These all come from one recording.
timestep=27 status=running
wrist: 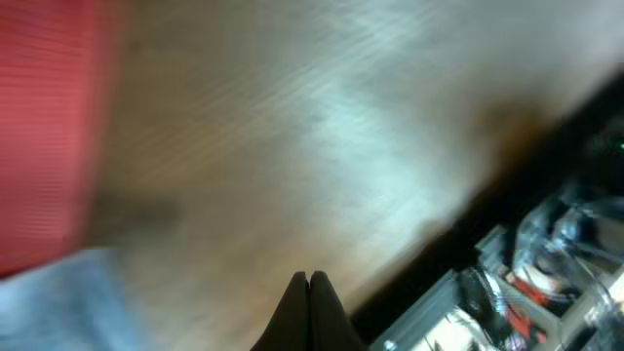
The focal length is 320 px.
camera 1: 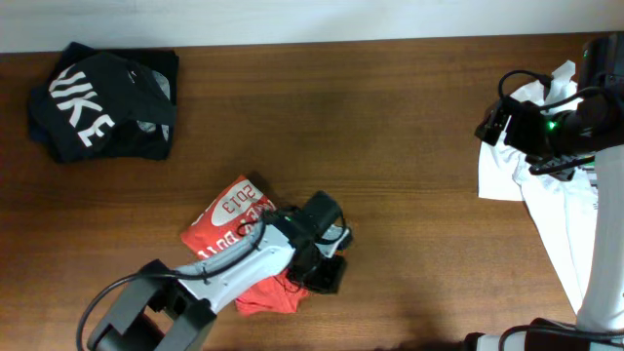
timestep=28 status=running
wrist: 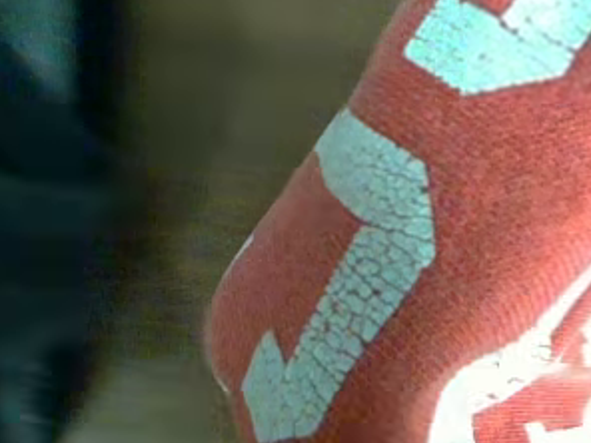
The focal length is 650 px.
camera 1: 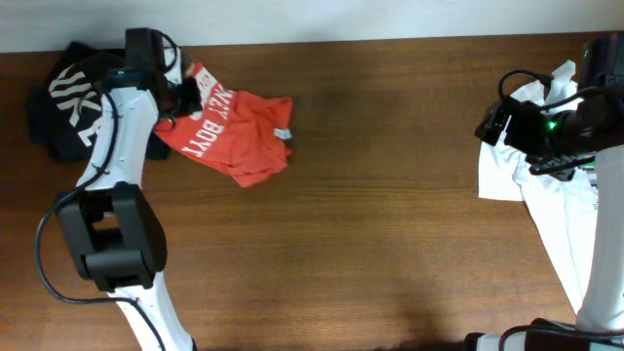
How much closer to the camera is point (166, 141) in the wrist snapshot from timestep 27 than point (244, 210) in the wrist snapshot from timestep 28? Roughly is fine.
12 centimetres
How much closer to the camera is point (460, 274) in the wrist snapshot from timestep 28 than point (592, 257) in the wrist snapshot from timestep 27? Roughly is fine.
14 centimetres
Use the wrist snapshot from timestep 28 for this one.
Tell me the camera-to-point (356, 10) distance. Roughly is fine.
roughly 21 centimetres
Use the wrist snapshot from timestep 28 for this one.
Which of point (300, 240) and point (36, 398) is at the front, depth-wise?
point (300, 240)
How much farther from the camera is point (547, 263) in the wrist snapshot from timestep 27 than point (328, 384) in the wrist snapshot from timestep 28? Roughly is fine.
14 centimetres
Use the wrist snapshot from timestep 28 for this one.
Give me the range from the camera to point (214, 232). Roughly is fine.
roughly 21 centimetres
